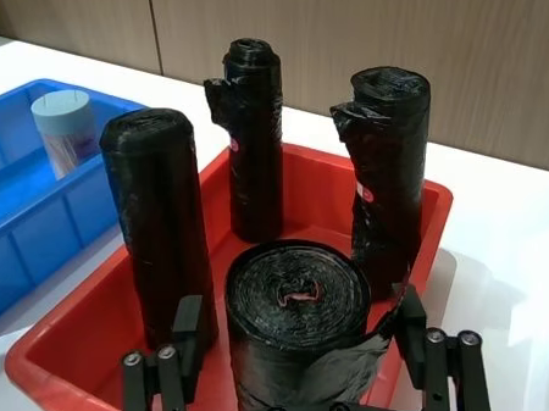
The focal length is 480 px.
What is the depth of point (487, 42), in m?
0.45
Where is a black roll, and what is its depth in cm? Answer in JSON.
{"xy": [147, 144], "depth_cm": 22.3}
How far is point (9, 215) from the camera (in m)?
0.32
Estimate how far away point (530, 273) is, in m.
0.37
